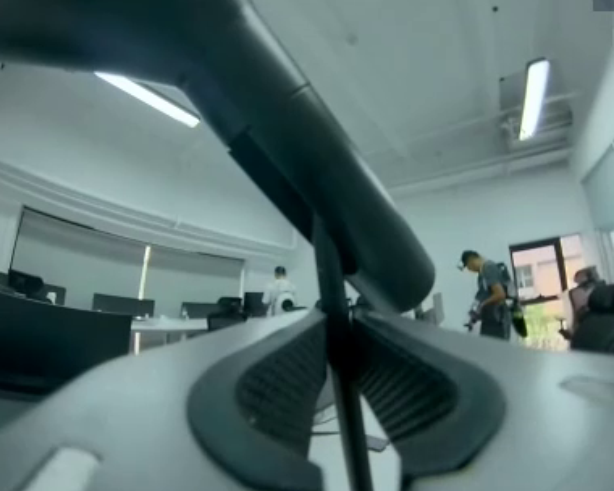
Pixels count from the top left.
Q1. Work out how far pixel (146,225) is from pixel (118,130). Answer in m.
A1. 1.47

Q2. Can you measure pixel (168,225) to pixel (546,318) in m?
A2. 5.69

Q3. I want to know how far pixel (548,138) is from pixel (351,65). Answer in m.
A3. 3.10

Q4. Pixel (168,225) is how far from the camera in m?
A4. 3.28

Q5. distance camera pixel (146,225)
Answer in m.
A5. 3.31

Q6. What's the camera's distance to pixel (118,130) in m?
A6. 2.88

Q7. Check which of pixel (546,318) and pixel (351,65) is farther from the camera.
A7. pixel (546,318)

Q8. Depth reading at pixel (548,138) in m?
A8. 2.31

